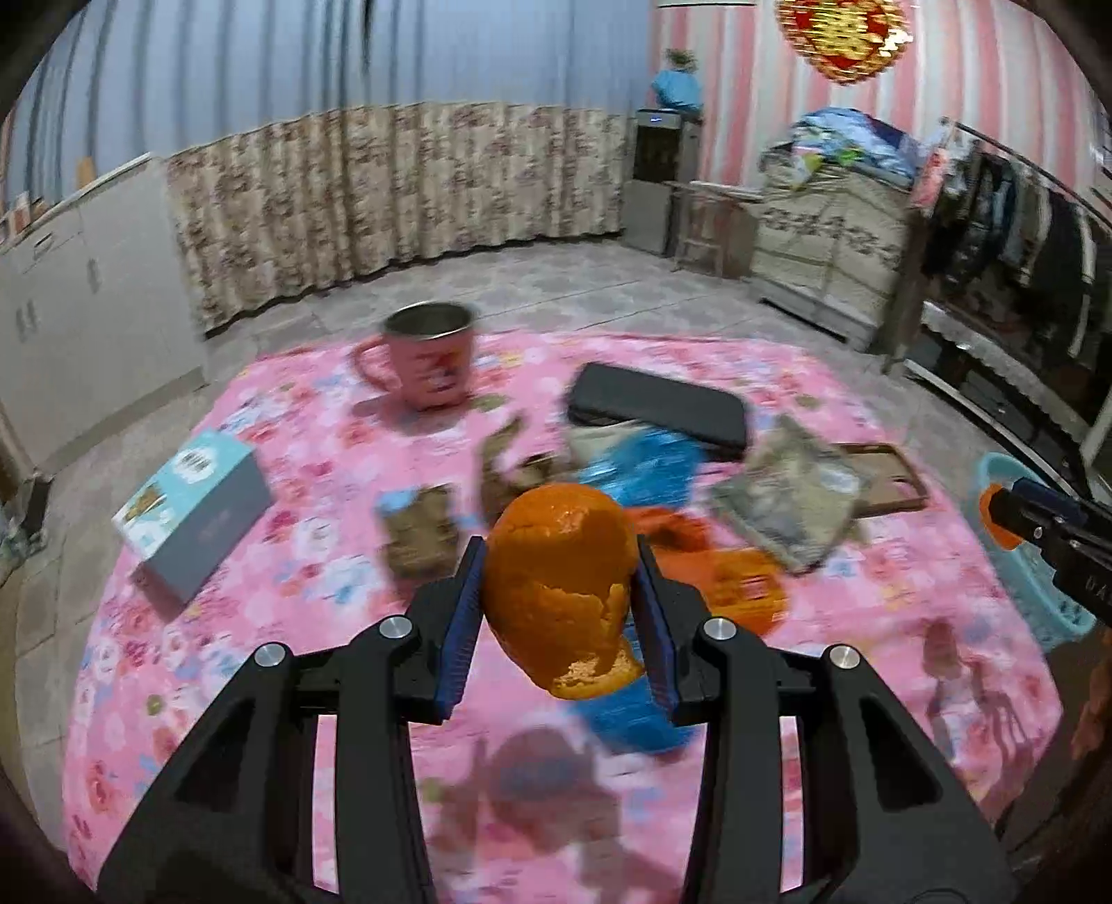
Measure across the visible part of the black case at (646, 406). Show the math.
Real size ≈ 14.7 cm
Edges: (571, 389), (747, 429)
Size in the image = √((747 − 571)² + (429 − 389)²) = 180 px
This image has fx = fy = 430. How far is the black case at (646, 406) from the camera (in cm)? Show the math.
Distance from the camera = focal length × real size ÷ size in the image = 430 × 14.7 ÷ 180 = 35.1 cm
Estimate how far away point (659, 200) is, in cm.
242.8
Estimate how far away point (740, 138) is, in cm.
204.1
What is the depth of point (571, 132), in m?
2.215
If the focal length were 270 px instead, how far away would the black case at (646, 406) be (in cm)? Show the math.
Distance from the camera = focal length × real size ÷ size in the image = 270 × 14.7 ÷ 180 = 22.1 cm
